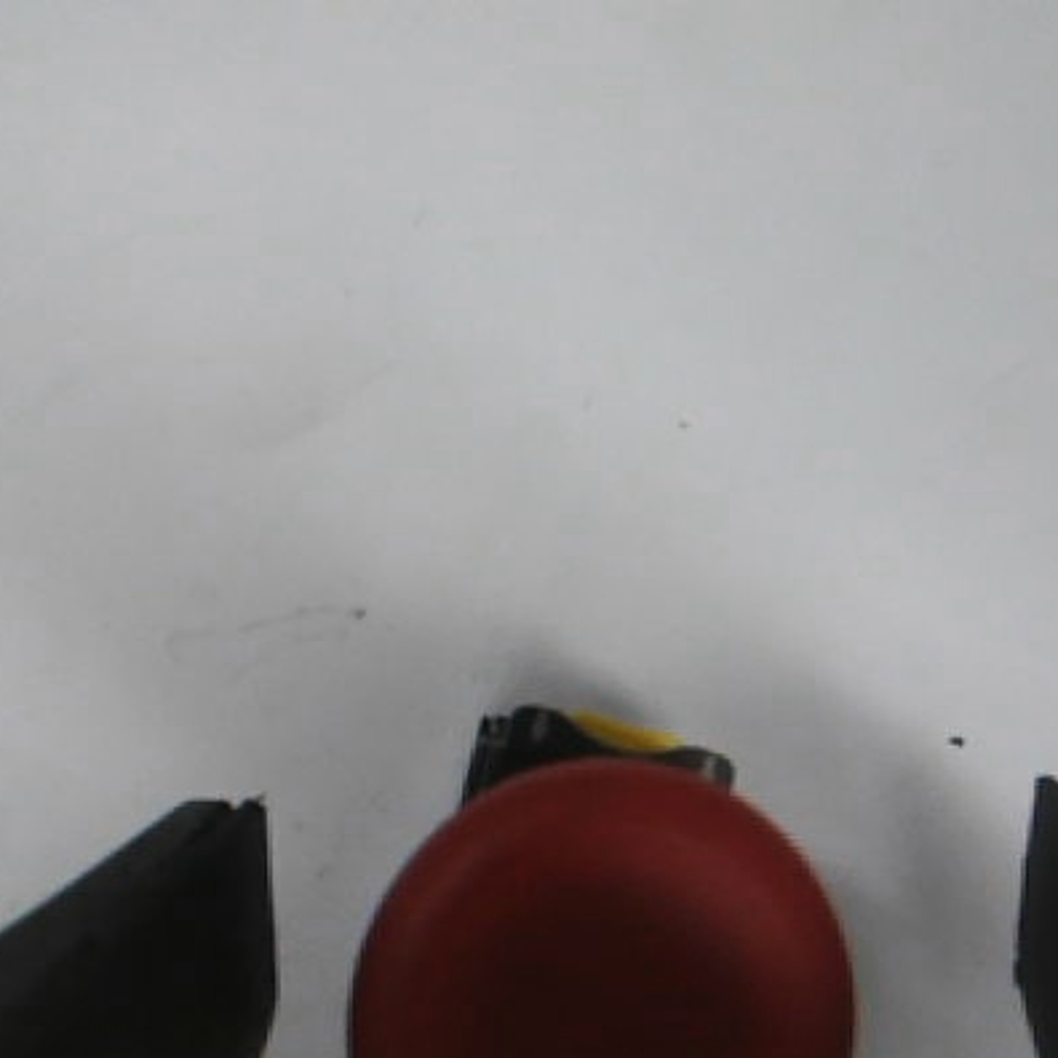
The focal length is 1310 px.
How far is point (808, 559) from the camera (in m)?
0.182
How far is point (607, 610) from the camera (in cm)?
17.8
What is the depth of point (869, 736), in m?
0.181
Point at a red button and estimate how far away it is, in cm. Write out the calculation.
Pixel: (605, 976)
Endpoints: (354, 1020), (853, 1020)
Span in pixels = 853 - 354 = 499 px
Real span ≈ 3.8 cm
Depth = focal length * real span / span in pixels = 1310 * 3.8 / 499 = 10.0 cm
